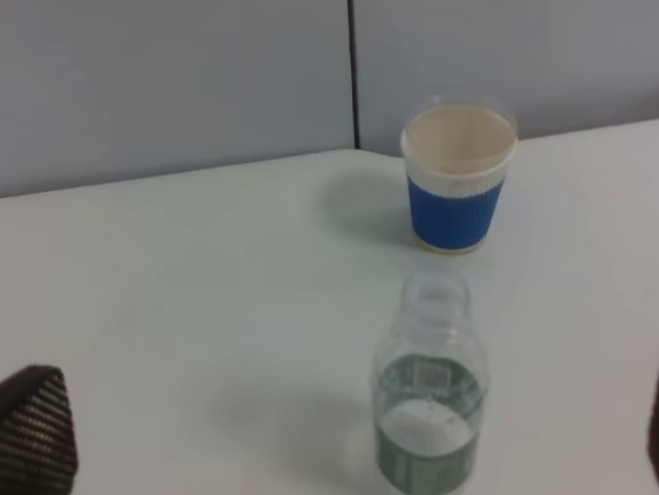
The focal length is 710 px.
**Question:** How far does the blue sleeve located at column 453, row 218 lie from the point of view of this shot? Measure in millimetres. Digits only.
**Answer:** 495

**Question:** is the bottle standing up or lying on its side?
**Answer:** standing upright

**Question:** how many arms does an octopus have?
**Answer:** An octopus has eight arms.

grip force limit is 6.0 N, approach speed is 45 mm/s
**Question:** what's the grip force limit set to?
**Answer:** 6.0 N

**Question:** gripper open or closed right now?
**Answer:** It's open, with the fingers at opposite edges of the view.

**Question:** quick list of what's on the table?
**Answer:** a clear bottle and a paper cup

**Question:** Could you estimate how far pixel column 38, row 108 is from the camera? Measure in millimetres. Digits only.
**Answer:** 569

